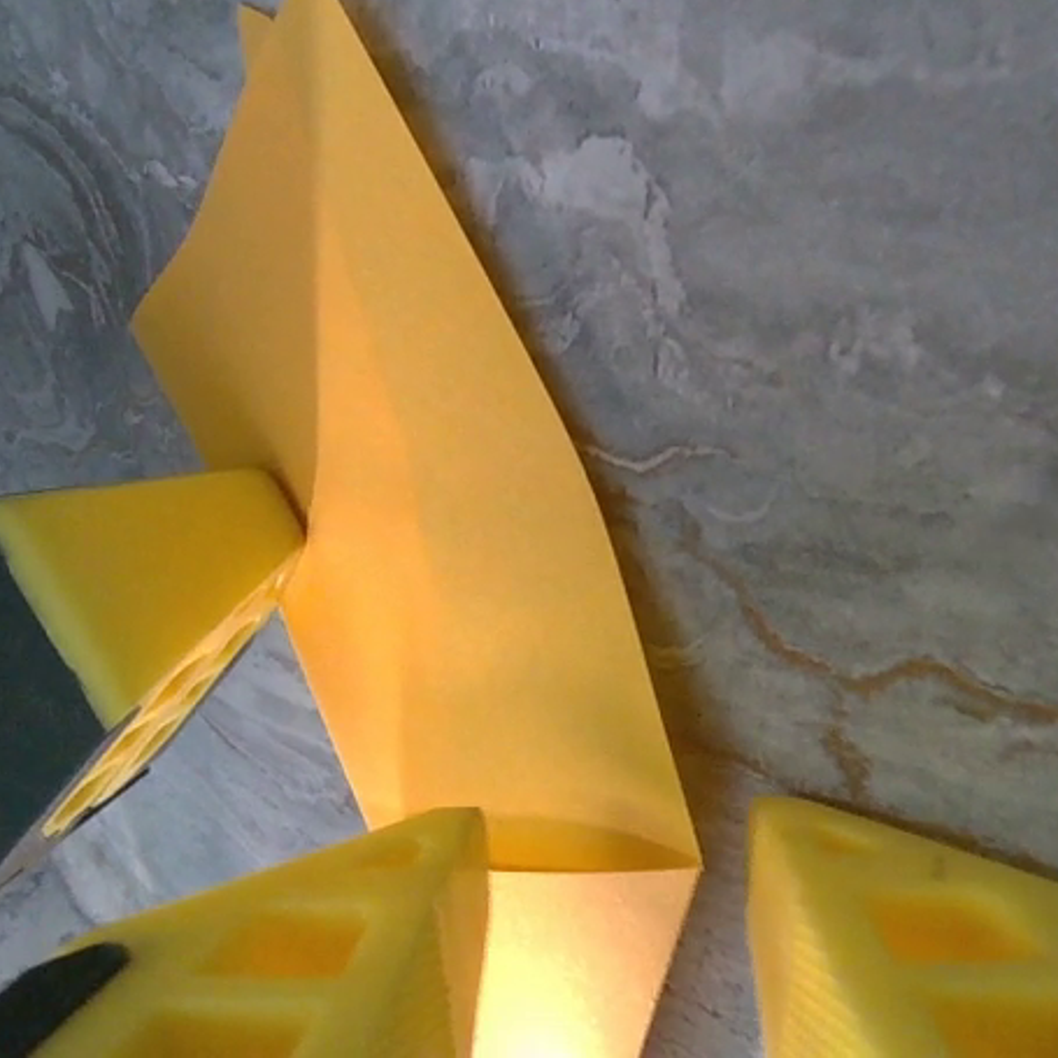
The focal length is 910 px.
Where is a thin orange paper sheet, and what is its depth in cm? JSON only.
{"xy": [333, 347], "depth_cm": 11.8}
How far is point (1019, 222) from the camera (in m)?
0.06
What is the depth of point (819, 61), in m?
0.06
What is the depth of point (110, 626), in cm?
12.2
